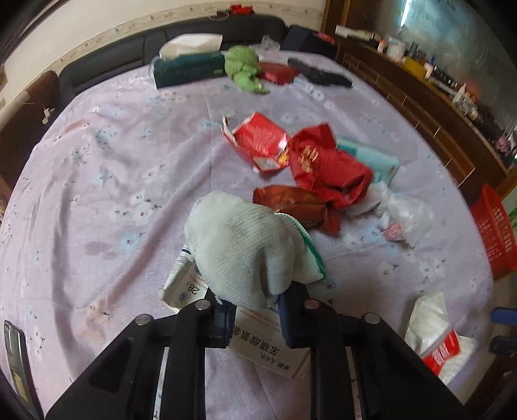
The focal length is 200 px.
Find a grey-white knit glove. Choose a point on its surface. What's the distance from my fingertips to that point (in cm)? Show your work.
Where the fingertips would meet: at (257, 266), depth ≈ 13.1 cm
Grey-white knit glove: at (246, 246), depth ≈ 8.0 cm
Forward = object depth − fingertip depth = 8.0 − 13.1 = -5.1 cm
Right of the fingertips ≈ -0.4 cm
Down from the fingertips ≈ -2.2 cm
Distance = √(forward² + right² + down²) = √((-5.1)² + (-0.4)² + (-2.2)²) = 5.6 cm
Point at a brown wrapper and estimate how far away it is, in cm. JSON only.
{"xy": [291, 200], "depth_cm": 14.8}
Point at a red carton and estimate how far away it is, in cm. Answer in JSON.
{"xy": [258, 142], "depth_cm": 21.7}
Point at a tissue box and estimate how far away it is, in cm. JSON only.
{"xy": [187, 69], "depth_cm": 29.0}
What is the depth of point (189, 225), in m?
0.092
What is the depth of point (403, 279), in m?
0.151
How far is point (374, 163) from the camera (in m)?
0.156
